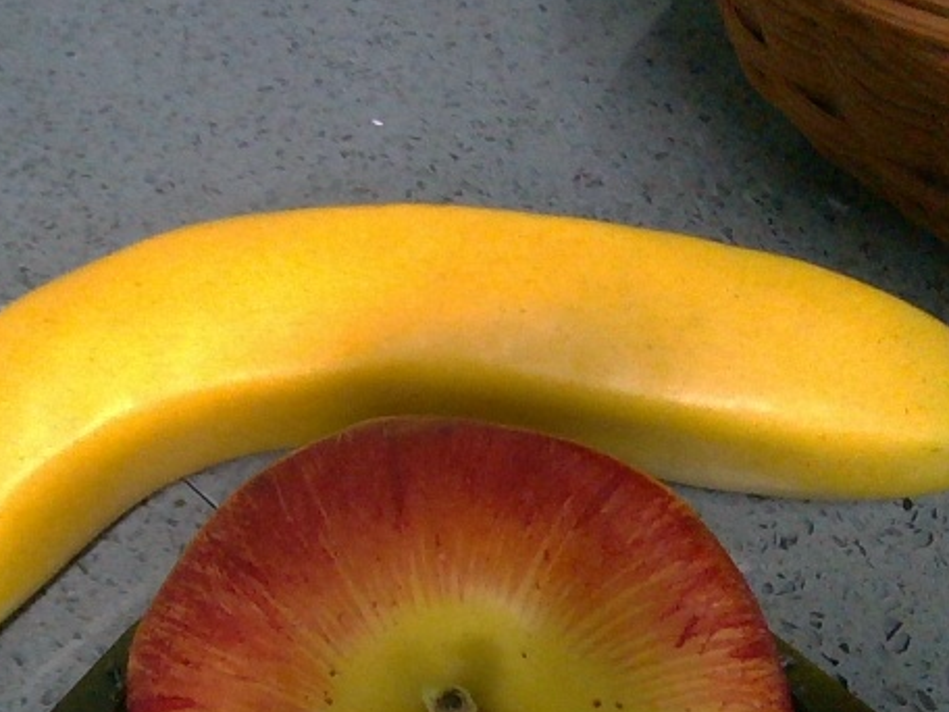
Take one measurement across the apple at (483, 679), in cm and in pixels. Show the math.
True size ~ 5.8 cm
Endpoints: (127, 679), (783, 679)
Size in pixels = 783 - 127 = 656 px
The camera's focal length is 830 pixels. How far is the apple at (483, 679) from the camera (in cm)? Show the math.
Depth = focal length * true size / size in pixels = 830 * 5.8 / 656 = 7.3 cm
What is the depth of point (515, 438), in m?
0.080
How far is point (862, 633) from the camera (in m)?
0.133
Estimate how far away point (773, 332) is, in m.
0.120
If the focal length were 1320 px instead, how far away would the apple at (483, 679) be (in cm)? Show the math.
Depth = focal length * true size / size in pixels = 1320 * 5.8 / 656 = 11.7 cm
